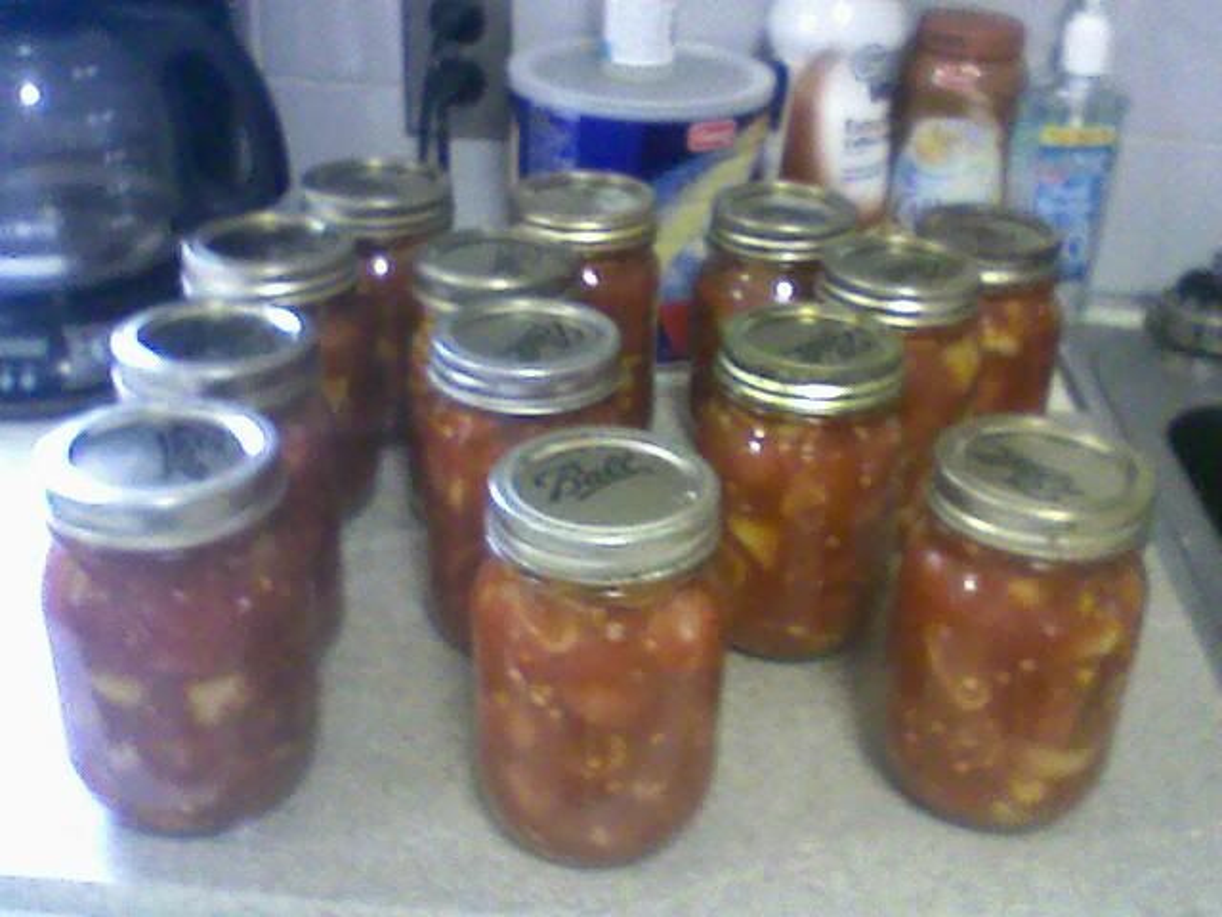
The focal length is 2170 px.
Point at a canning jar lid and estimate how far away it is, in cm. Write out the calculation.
Position in the image: (161, 474)
Opposite edges: (44, 482), (281, 465)
Apparent span = √((281 − 44)² + (482 − 465)²) = 238 px
Actual span ≈ 7.4 cm
Depth = focal length × actual span ÷ apparent span = 2170 × 7.4 ÷ 238 = 67.5 cm
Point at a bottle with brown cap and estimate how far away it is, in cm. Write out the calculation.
Position in the image: (957, 109)
Opposite edges: (909, 226), (982, 10)
Apparent span = √((982 − 909)² + (226 − 10)²) = 228 px
Actual span ≈ 10.7 cm
Depth = focal length × actual span ÷ apparent span = 2170 × 10.7 ÷ 228 = 101.8 cm
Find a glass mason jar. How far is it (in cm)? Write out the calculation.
Position in the image: (598, 642)
Opposite edges: (590, 864), (606, 428)
Apparent span = √((606 − 590)² + (864 − 428)²) = 436 px
Actual span ≈ 13.8 cm
Depth = focal length × actual span ÷ apparent span = 2170 × 13.8 ÷ 436 = 68.7 cm
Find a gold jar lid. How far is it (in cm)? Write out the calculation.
Position in the image: (1041, 488)
Opposite edges: (934, 469), (1152, 509)
Apparent span = √((1152 − 934)² + (509 − 469)²) = 222 px
Actual span ≈ 7.2 cm
Depth = focal length × actual span ÷ apparent span = 2170 × 7.2 ÷ 222 = 70.4 cm
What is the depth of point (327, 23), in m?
1.062
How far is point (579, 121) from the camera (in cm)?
95.5
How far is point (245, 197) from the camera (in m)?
0.976
